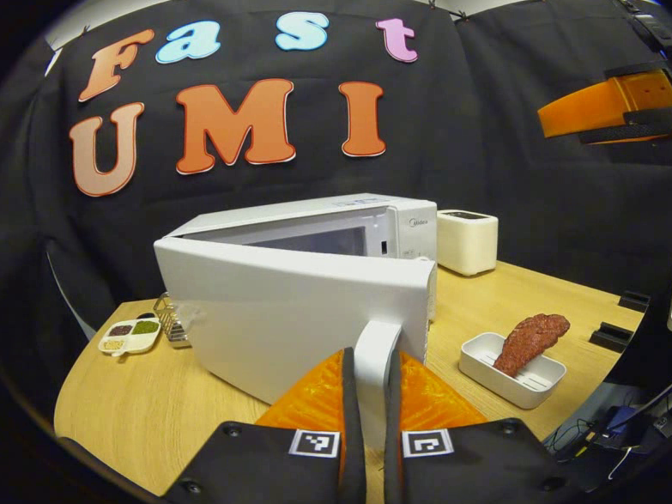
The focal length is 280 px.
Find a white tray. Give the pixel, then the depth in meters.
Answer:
[530, 390], 0.217 meters

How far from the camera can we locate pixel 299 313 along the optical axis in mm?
173

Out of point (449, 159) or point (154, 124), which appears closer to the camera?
point (154, 124)

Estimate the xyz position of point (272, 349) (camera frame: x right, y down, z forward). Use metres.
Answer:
(-0.055, 0.093, 0.213)

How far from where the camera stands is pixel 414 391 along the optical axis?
98mm

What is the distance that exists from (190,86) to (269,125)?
322mm

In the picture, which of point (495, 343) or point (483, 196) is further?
point (483, 196)

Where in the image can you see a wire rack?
(171, 319)

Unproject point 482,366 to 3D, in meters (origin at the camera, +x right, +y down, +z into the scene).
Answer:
(0.182, 0.170, 0.287)

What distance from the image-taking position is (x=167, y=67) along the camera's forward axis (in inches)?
22.60

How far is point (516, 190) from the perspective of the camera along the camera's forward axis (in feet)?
3.086

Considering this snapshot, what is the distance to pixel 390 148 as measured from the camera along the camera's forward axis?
904mm

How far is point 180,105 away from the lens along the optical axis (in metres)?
0.635

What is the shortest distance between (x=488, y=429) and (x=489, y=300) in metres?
0.532

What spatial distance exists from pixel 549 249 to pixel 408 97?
2.912 feet

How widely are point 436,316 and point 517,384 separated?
0.868 feet

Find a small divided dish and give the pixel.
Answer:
[130, 333]

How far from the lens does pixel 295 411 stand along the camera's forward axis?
9.0 centimetres

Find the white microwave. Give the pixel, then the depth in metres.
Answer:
(366, 225), 0.407 metres

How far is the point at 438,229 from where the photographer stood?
747mm

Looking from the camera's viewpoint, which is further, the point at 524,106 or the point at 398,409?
the point at 524,106
